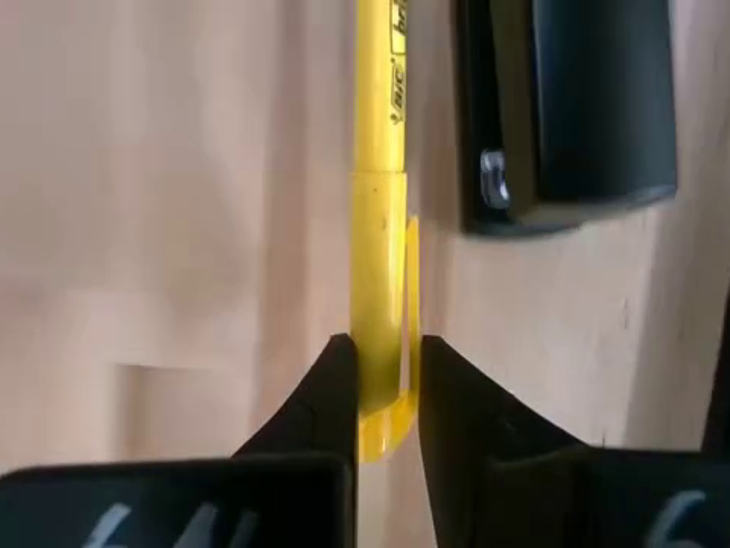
From the camera, how far is pixel (422, 270)? Report lengths in centimeters. A rough figure will do. Leave out the unit.
14
Where along the depth axis is pixel (707, 332), counting from the camera? Report lengths in centimeters. A rough figure will do. Leave out the unit.
14
How far is pixel (183, 309) located from pixel (665, 414)? Report lengths in centimeters. A rough figure will do. Leave out the unit.
14
Looking at this photo, what's the depth of pixel (481, 183)? Report lengths in centimeters. A rough figure will do. Leave out the unit.
13
Please determine how far apart pixel (422, 270) and pixel (329, 239) are. Report lengths in centimeters. A rough figure will do. Leave out the unit.
3
Based on this photo, what's the distance between pixel (245, 273) and pixel (481, 183)? Report lengths in centimeters. A rough figure will do. Leave out the unit.
7
Looking at this photo, what's the depth of pixel (665, 414)? Report lengths in centimeters. A rough figure will do. Leave out the unit.
15
Given 9 centimetres, is pixel (329, 239) nearer the camera than that?
no
